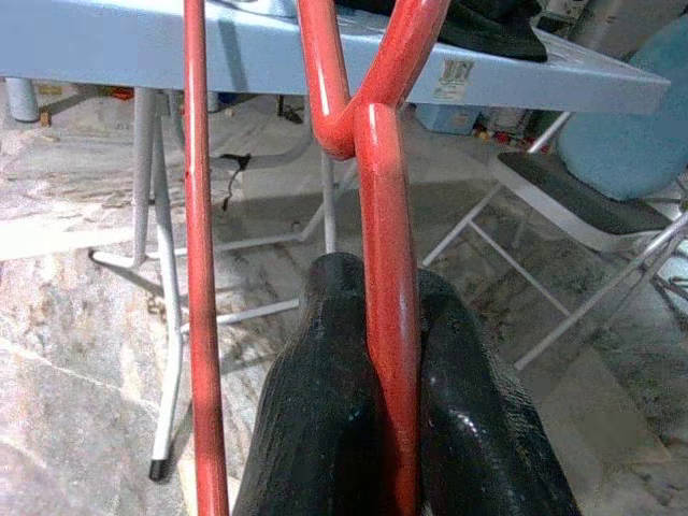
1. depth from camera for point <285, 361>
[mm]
67 mm
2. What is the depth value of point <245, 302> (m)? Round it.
1.04 m
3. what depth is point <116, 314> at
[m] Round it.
0.94 m
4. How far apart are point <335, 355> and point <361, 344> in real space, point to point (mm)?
4 mm
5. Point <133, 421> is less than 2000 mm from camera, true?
Yes
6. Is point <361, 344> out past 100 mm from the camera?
No
